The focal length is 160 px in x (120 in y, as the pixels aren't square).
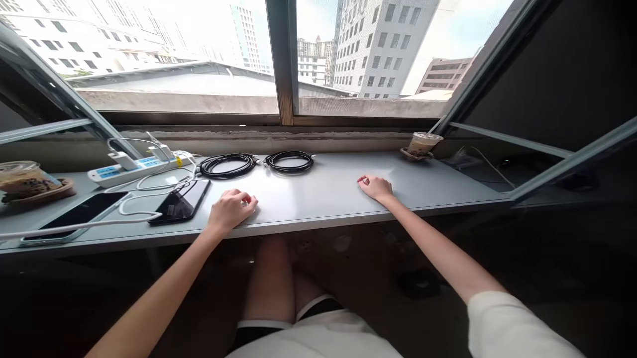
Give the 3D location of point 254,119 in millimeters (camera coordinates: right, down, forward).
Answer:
(-267, -338, 659)

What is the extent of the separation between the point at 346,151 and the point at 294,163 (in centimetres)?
23.4

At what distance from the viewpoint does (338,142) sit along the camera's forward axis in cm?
63.9

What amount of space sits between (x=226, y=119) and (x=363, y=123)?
56.8 centimetres

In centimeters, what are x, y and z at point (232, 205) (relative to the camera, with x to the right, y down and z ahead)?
(-16.9, 6.8, 31.0)

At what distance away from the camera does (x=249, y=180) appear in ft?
1.637

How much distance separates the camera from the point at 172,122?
62.7 centimetres

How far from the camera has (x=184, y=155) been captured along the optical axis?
19.52 inches

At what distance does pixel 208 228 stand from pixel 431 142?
2.389 ft

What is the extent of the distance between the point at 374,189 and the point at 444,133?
553 millimetres

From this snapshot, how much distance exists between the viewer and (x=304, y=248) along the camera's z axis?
978mm

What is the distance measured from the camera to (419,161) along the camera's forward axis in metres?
0.614

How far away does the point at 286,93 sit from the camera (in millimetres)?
507

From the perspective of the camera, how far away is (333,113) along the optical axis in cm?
189.1

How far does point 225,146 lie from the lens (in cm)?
59.5

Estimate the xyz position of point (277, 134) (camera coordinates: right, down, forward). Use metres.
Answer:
(-0.156, -0.229, 0.597)

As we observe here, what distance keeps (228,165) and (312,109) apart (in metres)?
1.698
